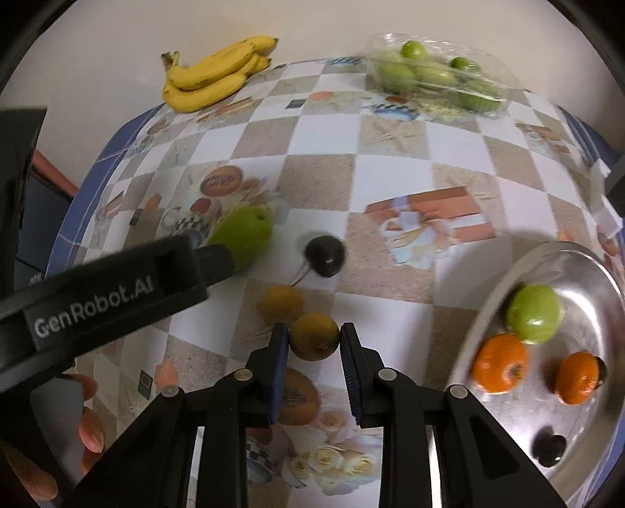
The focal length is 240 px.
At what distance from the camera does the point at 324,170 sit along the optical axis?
191 millimetres

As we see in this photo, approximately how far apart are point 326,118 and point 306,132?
0.097 feet

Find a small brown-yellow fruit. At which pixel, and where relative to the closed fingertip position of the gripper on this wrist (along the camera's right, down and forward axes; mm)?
(314,337), offset (0, -3, -14)

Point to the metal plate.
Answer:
[535,394]

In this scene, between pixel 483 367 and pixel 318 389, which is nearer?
pixel 483 367

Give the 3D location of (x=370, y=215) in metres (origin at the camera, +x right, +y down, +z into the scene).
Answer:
(0.043, -0.038, 0.168)

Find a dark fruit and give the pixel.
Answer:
[548,449]

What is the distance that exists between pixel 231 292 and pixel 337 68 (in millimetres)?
340

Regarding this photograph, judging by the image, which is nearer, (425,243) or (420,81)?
(425,243)

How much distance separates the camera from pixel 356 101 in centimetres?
21.8

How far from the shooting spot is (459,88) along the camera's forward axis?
6.39 inches

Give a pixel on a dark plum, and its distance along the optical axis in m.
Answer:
(324, 257), 0.147 m

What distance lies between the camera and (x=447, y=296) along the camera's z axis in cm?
13.8

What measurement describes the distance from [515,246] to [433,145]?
114mm

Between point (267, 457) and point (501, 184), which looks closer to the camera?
point (267, 457)

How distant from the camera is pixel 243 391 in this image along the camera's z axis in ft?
0.220

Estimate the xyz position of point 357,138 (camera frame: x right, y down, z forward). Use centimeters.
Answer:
(4.2, -12.1, 19.6)

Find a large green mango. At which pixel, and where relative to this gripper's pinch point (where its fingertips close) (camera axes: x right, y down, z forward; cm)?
(244, 235), offset (-4.5, -5.8, 2.3)

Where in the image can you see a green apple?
(536, 313)

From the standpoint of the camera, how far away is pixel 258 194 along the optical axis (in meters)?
0.199

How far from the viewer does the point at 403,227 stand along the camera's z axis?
0.160 metres

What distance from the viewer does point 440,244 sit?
0.490 feet

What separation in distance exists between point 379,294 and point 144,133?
0.512m
